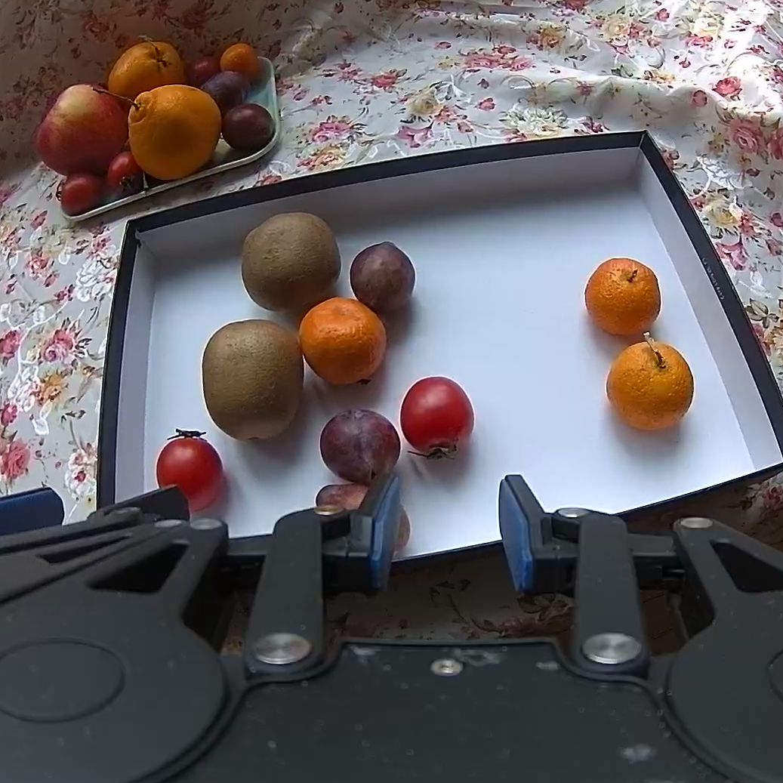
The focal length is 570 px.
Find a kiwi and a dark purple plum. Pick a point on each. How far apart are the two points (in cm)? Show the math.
Kiwi: pixel (252, 370), depth: about 24.2 cm
Dark purple plum: pixel (361, 445), depth: about 23.4 cm
Gap across the image: about 6.0 cm
Depth gap = 24.2 - 23.4 = 0.8 cm
Straight-line distance = sqrt(gap across the image^2 + depth gap^2) = sqrt(6.0^2 + 0.8^2) = 6.1 cm
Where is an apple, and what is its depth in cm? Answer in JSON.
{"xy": [84, 128], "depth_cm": 32.4}
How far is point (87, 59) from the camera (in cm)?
36.7
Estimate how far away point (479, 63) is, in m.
0.420
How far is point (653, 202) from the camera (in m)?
0.324
